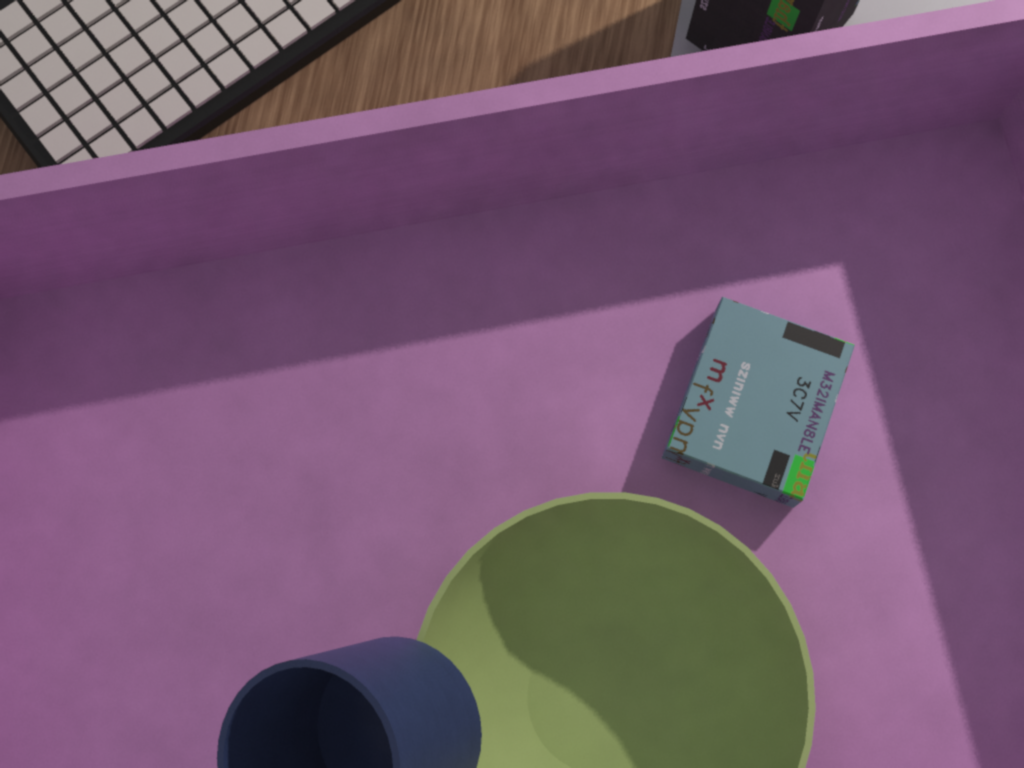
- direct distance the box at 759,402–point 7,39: 44.6 centimeters
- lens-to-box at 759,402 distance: 68.6 centimeters
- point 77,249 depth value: 67.8 centimeters
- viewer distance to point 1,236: 64.6 centimeters
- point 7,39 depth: 74.7 centimeters
